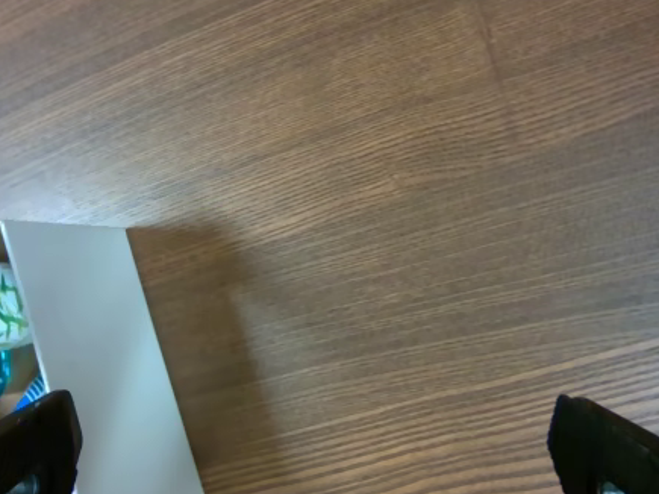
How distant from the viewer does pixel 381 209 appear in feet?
0.990

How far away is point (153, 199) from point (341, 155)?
0.432ft

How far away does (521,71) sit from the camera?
0.286 m

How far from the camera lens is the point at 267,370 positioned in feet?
1.036

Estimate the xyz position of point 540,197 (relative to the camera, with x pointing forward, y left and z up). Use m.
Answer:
(0.284, -0.122, 0.029)

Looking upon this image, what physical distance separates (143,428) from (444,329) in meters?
0.185

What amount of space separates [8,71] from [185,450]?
0.302 m

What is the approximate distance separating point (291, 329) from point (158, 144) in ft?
0.506

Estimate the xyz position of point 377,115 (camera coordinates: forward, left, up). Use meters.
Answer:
(0.303, -0.030, 0.081)

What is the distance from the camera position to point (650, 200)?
272mm

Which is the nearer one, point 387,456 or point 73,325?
point 73,325

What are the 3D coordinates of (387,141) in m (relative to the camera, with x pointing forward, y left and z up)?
(0.301, -0.035, 0.065)

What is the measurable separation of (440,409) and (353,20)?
0.245 metres

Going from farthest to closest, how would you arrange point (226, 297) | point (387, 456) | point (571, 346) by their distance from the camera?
1. point (226, 297)
2. point (387, 456)
3. point (571, 346)

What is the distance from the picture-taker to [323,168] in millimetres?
309

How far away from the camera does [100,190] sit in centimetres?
34.1

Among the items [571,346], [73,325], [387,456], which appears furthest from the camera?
[387,456]

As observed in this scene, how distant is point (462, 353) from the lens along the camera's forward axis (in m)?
0.292

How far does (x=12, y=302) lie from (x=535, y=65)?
32.5 cm

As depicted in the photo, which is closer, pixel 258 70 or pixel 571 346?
pixel 571 346

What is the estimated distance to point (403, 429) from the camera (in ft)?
0.980

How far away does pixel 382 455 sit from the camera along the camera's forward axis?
0.301 meters

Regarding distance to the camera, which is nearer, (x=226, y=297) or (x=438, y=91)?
(x=438, y=91)
